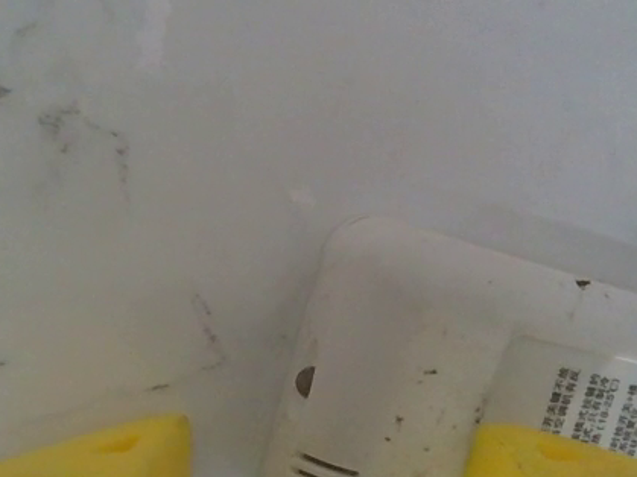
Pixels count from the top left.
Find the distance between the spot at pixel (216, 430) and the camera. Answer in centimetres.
Measured from the camera, the spot at pixel (216, 430) is 9.4 cm away.

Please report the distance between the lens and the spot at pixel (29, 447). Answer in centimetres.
From where the picture was taken, the spot at pixel (29, 447) is about 8.6 cm away.

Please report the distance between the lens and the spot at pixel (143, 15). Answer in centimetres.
The estimated depth of the spot at pixel (143, 15) from the camera is 8.3 cm.

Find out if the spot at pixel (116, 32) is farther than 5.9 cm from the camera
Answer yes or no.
yes

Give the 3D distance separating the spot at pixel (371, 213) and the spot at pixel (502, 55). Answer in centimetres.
Between the spot at pixel (371, 213) and the spot at pixel (502, 55), the distance is 3.5 cm.

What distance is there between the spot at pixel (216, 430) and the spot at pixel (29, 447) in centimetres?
The segment joining the spot at pixel (216, 430) and the spot at pixel (29, 447) has a length of 2.7 cm.

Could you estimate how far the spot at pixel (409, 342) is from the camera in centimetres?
The distance between the camera and the spot at pixel (409, 342) comes out to 8.3 cm.

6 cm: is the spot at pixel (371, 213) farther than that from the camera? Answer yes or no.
yes

